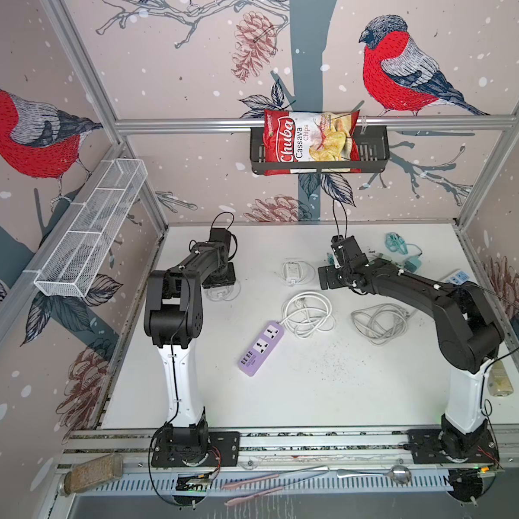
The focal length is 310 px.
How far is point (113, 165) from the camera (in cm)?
91.6
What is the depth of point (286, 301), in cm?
99.3
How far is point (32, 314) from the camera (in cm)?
67.9
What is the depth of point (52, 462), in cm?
71.3
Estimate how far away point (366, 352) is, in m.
0.907
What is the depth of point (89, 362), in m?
0.848
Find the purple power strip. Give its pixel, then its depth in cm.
(261, 350), 87.9 cm
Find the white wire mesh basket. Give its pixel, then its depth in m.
(76, 260), 0.730 m
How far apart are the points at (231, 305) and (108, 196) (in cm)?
47.6
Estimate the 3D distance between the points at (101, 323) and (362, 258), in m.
0.763
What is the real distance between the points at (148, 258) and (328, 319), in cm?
73.3
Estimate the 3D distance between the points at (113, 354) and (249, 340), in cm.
42.5
